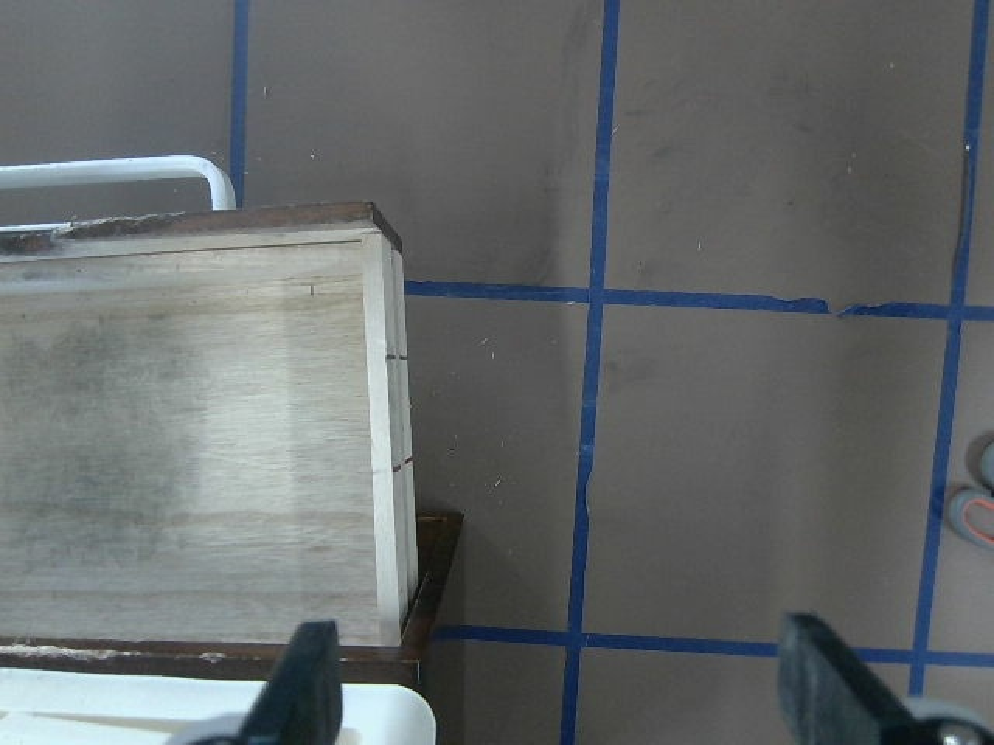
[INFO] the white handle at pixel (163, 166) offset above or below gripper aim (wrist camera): up by 5.4 inches
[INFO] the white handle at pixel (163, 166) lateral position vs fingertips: left by 6.8 inches
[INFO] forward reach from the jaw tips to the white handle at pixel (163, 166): 7.6 inches
